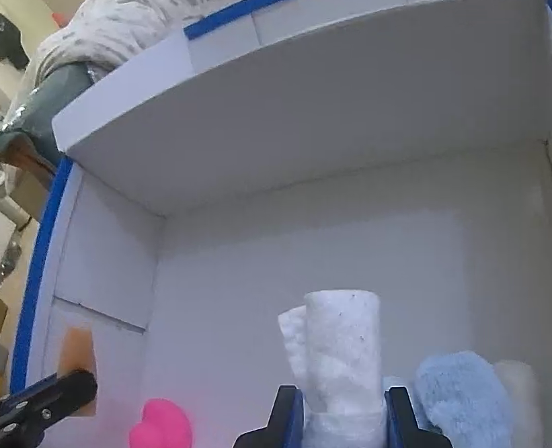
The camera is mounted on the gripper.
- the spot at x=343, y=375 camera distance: 0.109 m
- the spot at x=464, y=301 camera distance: 0.214 m
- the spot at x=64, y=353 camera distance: 0.202 m
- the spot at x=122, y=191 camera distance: 0.344 m
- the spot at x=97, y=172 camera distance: 0.318 m
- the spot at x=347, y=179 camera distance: 0.296 m
